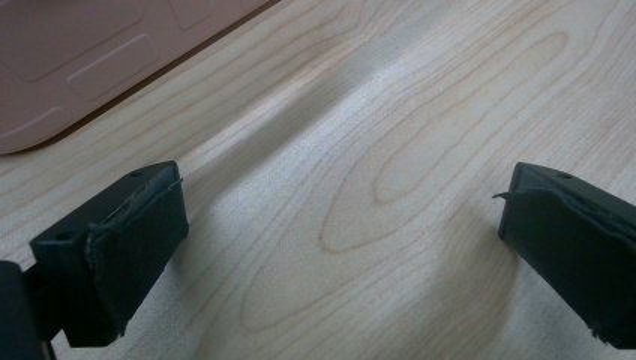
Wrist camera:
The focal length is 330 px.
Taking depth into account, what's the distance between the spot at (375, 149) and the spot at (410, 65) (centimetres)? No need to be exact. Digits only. 4
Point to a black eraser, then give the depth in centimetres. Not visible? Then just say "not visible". not visible
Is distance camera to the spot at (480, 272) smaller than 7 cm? No
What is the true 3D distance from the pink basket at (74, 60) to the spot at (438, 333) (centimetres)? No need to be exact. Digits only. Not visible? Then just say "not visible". 13
